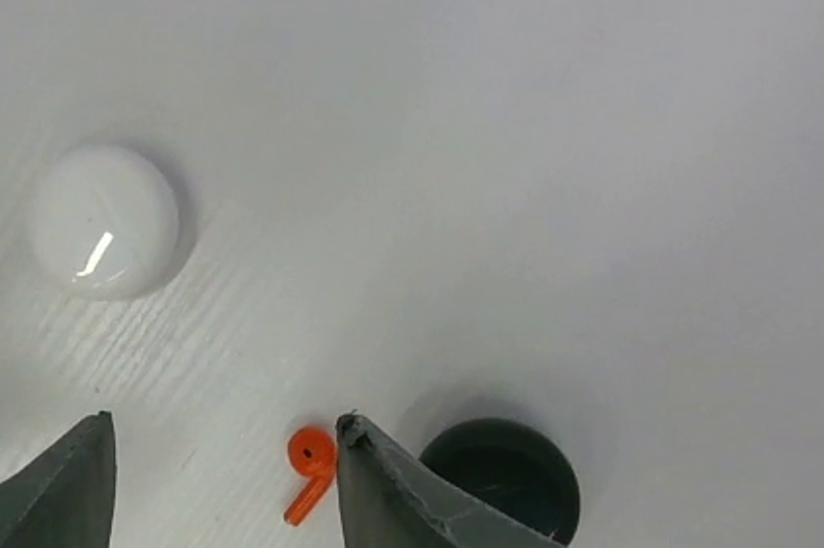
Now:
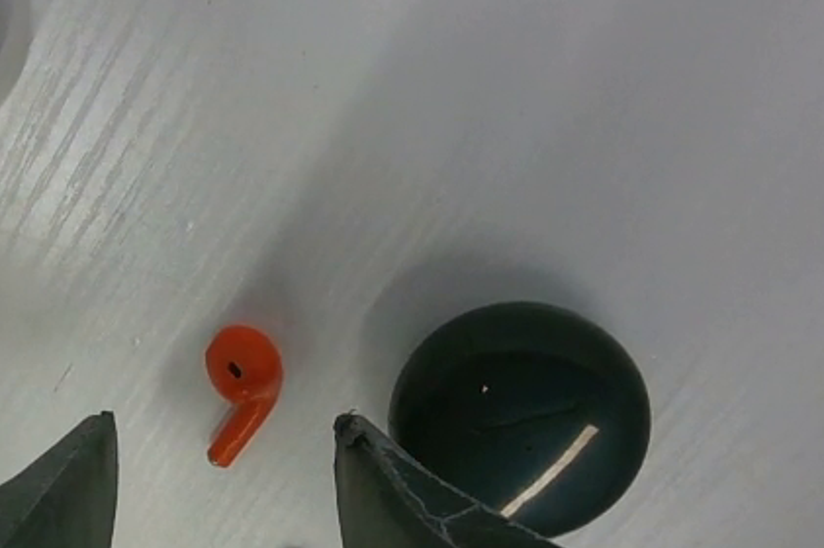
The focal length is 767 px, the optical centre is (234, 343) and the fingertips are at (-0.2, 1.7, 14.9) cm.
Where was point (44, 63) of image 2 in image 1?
[200, 258]
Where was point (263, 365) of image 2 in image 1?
[326, 451]
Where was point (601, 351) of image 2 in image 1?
[548, 452]
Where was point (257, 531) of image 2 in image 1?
out of view
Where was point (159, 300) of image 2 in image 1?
[259, 408]
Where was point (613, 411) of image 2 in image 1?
[554, 493]
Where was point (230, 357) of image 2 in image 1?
[304, 445]
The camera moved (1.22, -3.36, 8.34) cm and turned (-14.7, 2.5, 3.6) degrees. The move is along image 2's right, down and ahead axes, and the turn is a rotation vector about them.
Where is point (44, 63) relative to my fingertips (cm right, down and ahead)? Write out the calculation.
In image 1: (200, 258)
Lens distortion: small
Without the rotation = (200, 258) rotated by (14.7, -2.5, -3.6) degrees = (151, 51)
Disparity in x = 151 - 44 = 107 px
Pixels from centre = 151 - 234 = -83 px
Depth = (focal length * move right - pixels from centre * move ahead) / disparity = (767 * 1.22 - (-83) * 8.34) / 107 = (935.74 - (-692.22)) / 107 = 1627.96 / 107 = 15.2 cm
Right of the camera = (x - centre x) * depth / focal length = (44 - 234) * 15.2 / 767 = -3.8 cm
Down from the camera = (y - centre y) * depth / focal length = (63 - 343) * 15.2 / 767 = -5.5 cm
Offset = (right, down, depth) - fingertips = (-3.8, -5.5, 15.2) - (-0.2, 1.7, 14.9) = (-3.6, -7.2, 0.3) cm
Would the fingertips close on that exact spot? no
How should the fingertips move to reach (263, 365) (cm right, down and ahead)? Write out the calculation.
In image 1: (326, 451)
Lens distortion: small
Without the rotation = (326, 451) rotated by (14.7, -2.5, -3.6) degrees = (292, 248)
Disparity in y = 248 - 365 = -117 px
Pixels from centre = 248 - 343 = -95 px
Depth = (focal length * move down - pixels from centre * move ahead) / disparity = (767 * (-3.36) - (-95) * 8.34) / (-117) = (-2577.12 - (-792.3)) / (-117) = -1784.82 / (-117) = 15.3 cm
Right of the camera = (x - centre x) * depth / focal length = (263 - 234) * 15.3 / 767 = 0.6 cm
Down from the camera = (y - centre y) * depth / focal length = (365 - 343) * 15.3 / 767 = 0.4 cm
Offset = (right, down, depth) - fingertips = (0.6, 0.4, 15.3) - (-0.2, 1.7, 14.9) = (0.8, -1.3, 0.4) cm
Would the fingertips close on that exact spot? maybe
